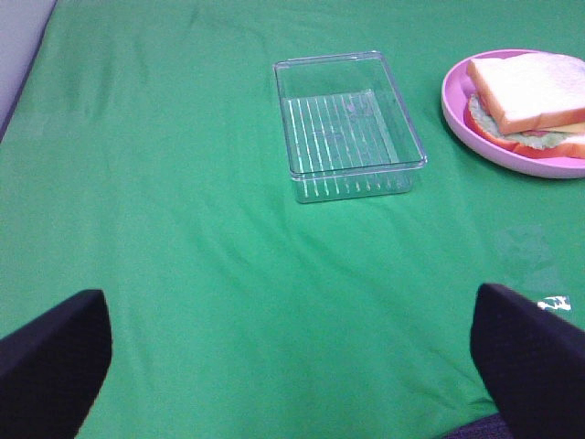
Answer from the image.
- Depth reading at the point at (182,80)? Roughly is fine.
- 24 inches
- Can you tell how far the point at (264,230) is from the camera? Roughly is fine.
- 17 inches
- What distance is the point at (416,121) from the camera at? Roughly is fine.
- 21 inches
